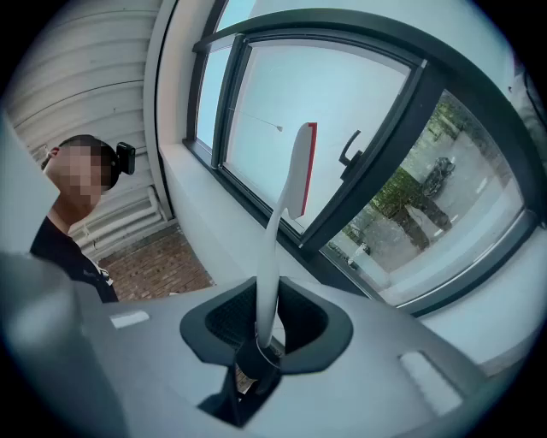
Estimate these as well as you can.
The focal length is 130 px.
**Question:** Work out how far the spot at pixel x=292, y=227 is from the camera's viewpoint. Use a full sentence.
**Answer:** In this image, the depth of the spot at pixel x=292, y=227 is roughly 64.0 cm.

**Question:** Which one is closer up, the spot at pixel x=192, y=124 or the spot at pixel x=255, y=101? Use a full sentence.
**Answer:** The nearer to the camera, of the spot at pixel x=192, y=124 and the spot at pixel x=255, y=101, is the spot at pixel x=255, y=101.

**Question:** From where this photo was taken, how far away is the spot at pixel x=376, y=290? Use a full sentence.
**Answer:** The distance between the lens and the spot at pixel x=376, y=290 is 59.5 cm.

